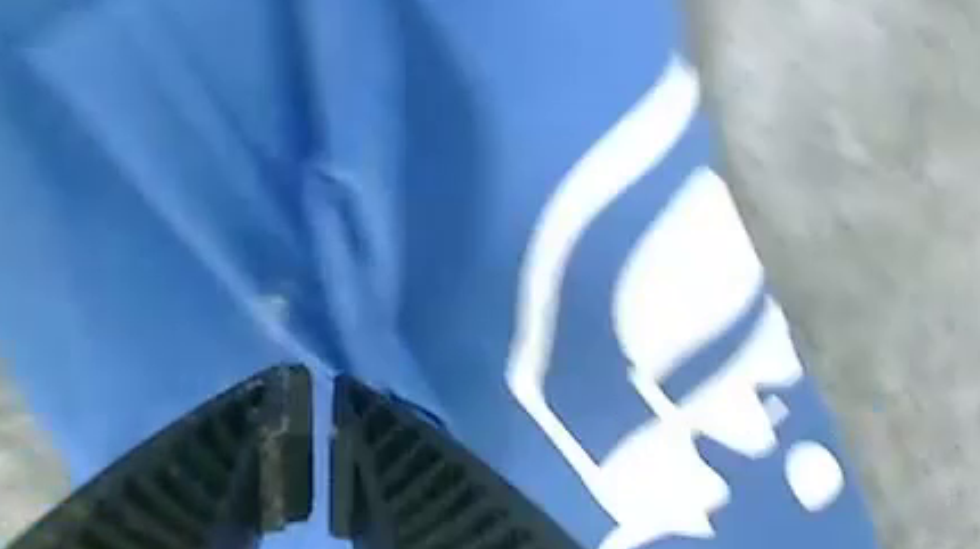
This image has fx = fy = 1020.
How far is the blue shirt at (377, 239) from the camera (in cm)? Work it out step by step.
Physical size: about 12.1 cm
Edge pixels: (12, 370), (705, 123)
Size in the image = sqrt((705 - 12)^2 + (370 - 123)^2) = 736 px
Depth = focal length * physical size / size in the image = 1020 * 12.1 / 736 = 16.8 cm
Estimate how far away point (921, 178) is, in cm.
17.9
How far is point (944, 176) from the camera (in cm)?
17.9
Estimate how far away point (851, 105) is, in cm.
17.4
